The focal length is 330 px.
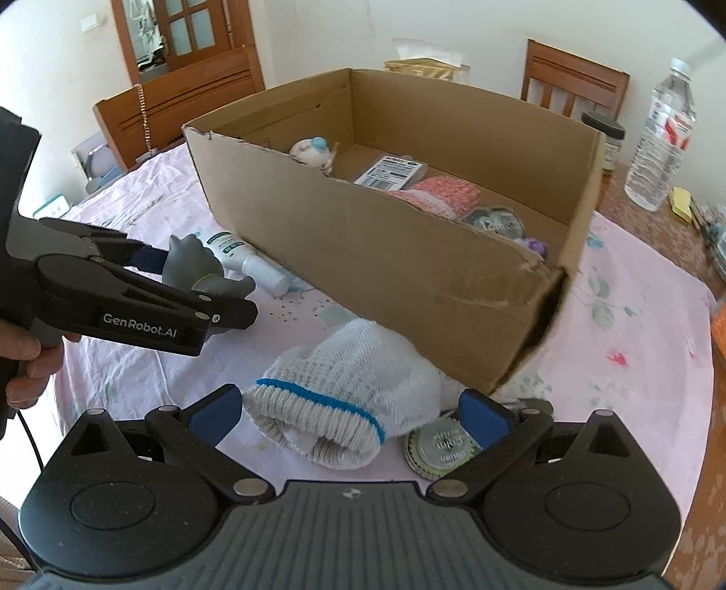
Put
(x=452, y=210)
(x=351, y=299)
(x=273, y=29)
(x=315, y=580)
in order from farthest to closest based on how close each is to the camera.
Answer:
(x=273, y=29) > (x=452, y=210) > (x=351, y=299) > (x=315, y=580)

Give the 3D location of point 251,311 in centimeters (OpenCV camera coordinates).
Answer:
(-6.0, 0.0, 19.5)

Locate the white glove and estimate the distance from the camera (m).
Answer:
(344, 390), 0.140 m

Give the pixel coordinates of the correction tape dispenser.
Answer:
[442,447]

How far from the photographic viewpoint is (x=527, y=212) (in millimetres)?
290

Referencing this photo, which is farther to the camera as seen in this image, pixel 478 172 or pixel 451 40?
pixel 451 40

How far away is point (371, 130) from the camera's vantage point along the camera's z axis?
1.205 ft

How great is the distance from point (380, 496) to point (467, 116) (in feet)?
1.094

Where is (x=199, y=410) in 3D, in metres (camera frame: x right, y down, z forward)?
(-0.047, 0.031, 0.094)

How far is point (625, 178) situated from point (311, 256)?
45.6 centimetres

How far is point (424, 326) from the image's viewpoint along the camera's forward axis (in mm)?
172

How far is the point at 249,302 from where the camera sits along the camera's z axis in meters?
0.193

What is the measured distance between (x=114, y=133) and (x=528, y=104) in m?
0.698

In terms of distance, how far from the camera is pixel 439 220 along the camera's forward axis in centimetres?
11.9

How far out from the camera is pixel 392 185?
308 mm

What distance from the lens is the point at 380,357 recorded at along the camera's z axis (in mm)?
149

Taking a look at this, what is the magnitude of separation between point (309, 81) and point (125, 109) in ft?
1.571

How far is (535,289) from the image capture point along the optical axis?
0.358 feet
